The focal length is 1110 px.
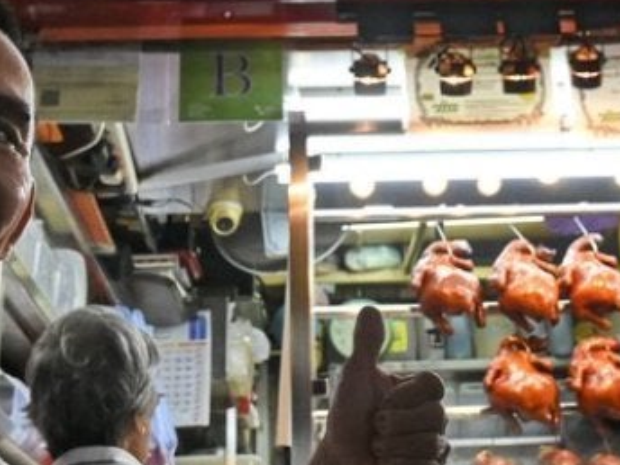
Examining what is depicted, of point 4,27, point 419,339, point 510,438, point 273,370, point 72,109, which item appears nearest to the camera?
point 4,27

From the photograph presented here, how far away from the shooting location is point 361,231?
5.42 meters

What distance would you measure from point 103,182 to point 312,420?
135cm

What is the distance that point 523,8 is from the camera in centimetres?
371

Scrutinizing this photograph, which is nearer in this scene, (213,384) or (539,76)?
(539,76)

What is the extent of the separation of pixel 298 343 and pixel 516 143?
104cm

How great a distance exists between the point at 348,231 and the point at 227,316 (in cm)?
142

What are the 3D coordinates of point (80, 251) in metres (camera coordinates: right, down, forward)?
(-1.04, 0.09, 5.00)

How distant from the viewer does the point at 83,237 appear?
499cm

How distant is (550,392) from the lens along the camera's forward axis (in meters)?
4.02

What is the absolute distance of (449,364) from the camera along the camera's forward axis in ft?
16.4

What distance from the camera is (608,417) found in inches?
163

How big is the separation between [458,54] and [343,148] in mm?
540

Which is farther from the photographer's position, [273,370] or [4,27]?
[273,370]

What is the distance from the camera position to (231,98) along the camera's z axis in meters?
3.63

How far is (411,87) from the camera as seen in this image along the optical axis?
152 inches

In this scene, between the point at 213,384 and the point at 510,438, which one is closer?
the point at 510,438

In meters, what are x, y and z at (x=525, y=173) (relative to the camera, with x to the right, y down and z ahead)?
(0.77, -0.21, 4.07)

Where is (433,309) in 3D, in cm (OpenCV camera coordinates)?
(45, 28, 410)

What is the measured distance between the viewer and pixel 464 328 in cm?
535

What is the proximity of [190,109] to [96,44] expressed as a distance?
40cm

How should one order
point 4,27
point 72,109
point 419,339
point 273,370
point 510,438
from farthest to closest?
1. point 273,370
2. point 419,339
3. point 510,438
4. point 72,109
5. point 4,27

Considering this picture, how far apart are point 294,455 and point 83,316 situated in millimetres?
930
